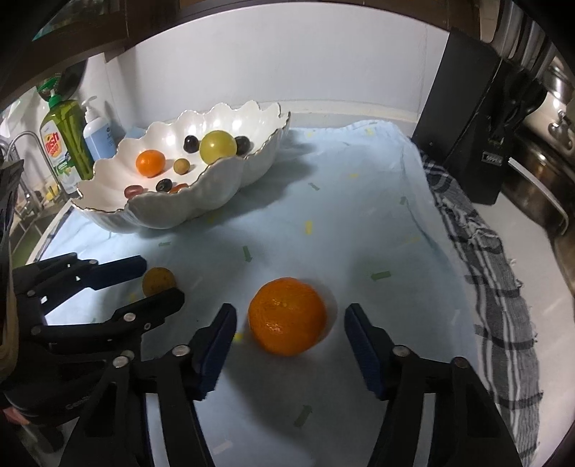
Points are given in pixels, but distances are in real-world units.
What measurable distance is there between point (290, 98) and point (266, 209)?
235 millimetres

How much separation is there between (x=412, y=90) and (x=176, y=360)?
44.8 cm

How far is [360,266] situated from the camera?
6.16 inches

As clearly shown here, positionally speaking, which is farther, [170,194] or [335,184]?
[335,184]

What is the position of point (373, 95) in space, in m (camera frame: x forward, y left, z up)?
(0.289, -0.140, 0.256)

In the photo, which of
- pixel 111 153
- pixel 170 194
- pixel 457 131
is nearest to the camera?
pixel 170 194

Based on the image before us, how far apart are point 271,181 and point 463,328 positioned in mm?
227

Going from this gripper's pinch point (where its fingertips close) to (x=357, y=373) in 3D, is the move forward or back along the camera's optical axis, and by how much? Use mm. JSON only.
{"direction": "back", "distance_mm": 22}

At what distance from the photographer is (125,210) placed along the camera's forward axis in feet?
0.42

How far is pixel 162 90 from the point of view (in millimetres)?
275

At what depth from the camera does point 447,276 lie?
135 mm

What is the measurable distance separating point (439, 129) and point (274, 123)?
0.23 meters

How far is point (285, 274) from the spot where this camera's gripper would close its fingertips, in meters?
0.03

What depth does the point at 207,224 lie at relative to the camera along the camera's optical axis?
7.80 inches

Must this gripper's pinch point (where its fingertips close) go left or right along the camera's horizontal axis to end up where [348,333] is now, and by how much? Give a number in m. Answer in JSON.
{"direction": "right", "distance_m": 0.030}

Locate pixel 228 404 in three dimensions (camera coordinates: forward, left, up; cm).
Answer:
(9.9, 3.6, -9.0)

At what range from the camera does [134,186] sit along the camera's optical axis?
23.2 cm

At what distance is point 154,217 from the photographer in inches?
5.76

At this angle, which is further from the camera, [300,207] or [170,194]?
[300,207]

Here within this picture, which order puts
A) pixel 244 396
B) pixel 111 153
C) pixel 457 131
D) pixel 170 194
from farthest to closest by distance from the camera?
pixel 111 153, pixel 457 131, pixel 170 194, pixel 244 396

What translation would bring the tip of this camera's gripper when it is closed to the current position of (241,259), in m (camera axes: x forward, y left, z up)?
(0.039, 0.039, 0.027)

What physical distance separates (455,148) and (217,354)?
312 millimetres

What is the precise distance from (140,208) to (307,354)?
5.81 inches

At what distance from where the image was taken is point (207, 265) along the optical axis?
16.6 cm

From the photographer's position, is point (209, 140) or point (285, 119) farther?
point (209, 140)

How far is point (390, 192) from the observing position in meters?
0.22

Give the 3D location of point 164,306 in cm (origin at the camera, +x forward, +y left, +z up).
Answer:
(12.1, 8.0, -3.8)
